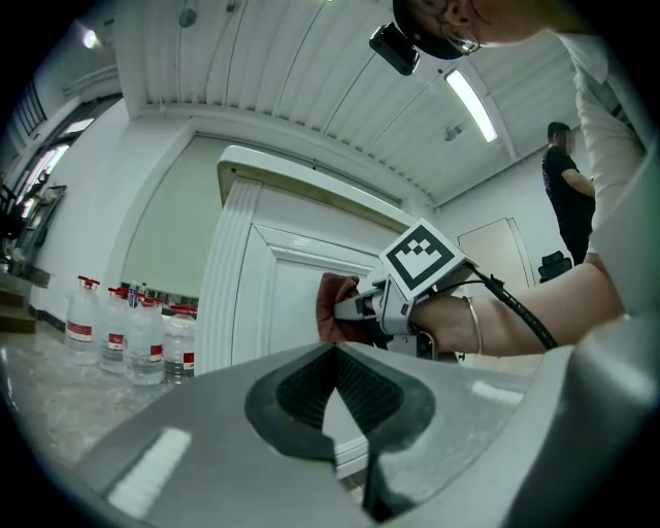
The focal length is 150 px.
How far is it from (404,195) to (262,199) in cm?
298.4

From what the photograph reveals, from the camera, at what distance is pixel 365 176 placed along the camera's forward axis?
7.442 ft

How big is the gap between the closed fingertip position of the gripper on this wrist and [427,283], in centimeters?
9.0

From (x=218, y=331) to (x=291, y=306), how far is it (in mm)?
111

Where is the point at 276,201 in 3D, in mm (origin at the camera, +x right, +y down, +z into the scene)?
(-102, -117, 266)

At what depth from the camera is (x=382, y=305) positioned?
15.9 cm

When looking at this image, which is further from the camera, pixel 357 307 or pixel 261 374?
pixel 357 307

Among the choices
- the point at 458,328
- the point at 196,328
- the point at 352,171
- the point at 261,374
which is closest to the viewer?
the point at 261,374

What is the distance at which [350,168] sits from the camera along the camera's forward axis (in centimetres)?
213.9

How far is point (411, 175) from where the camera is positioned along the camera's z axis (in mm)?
2408

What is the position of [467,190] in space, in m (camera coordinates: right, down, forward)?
(2.649, -1.469, 2.301)

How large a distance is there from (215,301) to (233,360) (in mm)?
83

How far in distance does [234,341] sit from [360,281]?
249mm

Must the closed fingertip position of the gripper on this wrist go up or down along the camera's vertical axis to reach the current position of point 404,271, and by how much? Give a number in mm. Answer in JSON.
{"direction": "up", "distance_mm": 47}

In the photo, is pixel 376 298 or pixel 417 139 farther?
pixel 417 139

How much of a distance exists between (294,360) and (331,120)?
251.8cm

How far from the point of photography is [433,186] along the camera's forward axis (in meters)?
2.538

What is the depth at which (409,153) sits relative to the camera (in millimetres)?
1985

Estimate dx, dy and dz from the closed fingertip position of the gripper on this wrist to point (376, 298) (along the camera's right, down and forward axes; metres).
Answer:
(0.046, -0.013, 0.073)

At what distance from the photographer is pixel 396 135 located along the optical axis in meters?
1.750

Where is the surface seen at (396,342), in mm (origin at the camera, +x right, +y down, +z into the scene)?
(73, 88, 158)

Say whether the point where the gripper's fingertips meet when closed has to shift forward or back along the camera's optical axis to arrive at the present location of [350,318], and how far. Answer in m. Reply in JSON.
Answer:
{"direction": "forward", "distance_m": 0.103}

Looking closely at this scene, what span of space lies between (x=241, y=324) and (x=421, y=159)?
303.8 centimetres

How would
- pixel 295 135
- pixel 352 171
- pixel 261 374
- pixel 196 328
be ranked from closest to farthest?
pixel 261 374
pixel 196 328
pixel 295 135
pixel 352 171

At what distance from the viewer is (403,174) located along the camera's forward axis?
7.918ft

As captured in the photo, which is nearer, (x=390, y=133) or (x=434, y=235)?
(x=434, y=235)

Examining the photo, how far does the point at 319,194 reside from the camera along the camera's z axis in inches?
11.77
